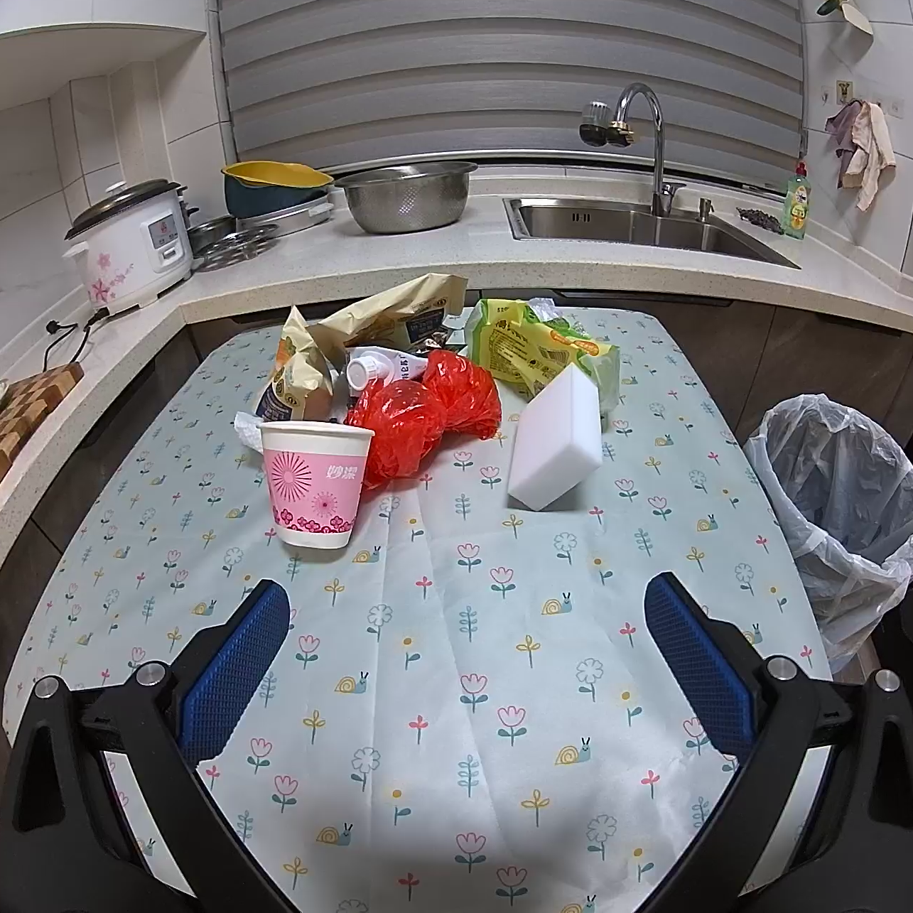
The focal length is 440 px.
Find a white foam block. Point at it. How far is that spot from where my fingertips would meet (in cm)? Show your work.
Where the fingertips would meet: pixel (462, 564), depth ≈ 13.1 cm
White foam block: pixel (558, 438), depth ≈ 29.2 cm
Ahead = object depth − fingertip depth = 29.2 − 13.1 = 16.1 cm
Right of the fingertips ≈ 6.4 cm
Down from the fingertips ≈ -4.3 cm
Distance = √(ahead² + right² + down²) = √(16.1² + 6.4² + (-4.3)²) = 17.9 cm
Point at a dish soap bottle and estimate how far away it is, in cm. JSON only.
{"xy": [797, 201], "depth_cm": 75.9}
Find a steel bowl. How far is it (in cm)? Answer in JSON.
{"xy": [408, 196], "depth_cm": 66.8}
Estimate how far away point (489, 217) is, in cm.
77.6
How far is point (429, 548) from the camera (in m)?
0.306
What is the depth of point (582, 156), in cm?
93.5
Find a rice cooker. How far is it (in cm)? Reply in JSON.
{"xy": [131, 241], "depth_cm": 54.0}
